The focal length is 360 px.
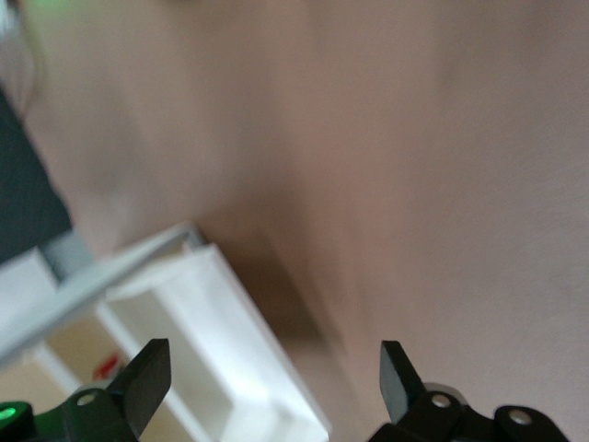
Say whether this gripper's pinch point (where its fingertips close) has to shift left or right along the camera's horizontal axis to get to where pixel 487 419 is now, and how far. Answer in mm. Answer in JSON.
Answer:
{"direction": "right", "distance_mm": 66}

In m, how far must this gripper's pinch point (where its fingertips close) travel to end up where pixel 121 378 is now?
0.068

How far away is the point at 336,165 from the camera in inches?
12.40

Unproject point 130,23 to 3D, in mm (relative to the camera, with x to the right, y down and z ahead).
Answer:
(-175, -210, 369)

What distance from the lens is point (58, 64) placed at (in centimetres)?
48.3

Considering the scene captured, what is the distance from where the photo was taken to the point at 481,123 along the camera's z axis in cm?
23.5

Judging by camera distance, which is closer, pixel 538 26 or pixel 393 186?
pixel 538 26

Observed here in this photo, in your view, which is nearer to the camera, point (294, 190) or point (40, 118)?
point (294, 190)

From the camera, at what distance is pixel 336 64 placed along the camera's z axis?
27.0 cm

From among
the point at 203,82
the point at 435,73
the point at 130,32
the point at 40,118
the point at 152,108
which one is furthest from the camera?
the point at 40,118

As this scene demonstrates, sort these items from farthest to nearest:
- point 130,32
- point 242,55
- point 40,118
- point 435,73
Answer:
point 40,118 → point 130,32 → point 242,55 → point 435,73

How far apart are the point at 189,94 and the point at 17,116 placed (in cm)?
48.0

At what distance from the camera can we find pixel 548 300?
268mm

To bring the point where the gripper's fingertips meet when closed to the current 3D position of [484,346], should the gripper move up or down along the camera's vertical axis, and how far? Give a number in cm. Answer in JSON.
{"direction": "down", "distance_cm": 4.8}

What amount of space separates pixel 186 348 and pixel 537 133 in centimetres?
46.2

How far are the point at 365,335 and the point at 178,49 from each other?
362mm

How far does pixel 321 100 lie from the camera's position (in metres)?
0.292

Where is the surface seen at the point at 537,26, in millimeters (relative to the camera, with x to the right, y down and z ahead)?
(133, -110, 196)

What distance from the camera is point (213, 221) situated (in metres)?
0.463

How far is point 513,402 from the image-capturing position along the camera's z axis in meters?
0.334

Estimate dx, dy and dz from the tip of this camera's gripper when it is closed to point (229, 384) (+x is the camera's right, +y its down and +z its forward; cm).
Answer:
(-8.9, 17.2, 35.9)

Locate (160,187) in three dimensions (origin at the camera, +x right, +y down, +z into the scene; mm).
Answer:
(-190, -52, 493)

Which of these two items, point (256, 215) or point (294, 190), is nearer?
point (294, 190)

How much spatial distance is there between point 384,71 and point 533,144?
0.109 meters

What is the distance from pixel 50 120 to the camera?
0.577 meters

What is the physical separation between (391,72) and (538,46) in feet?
0.285

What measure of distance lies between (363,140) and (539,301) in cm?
18.5
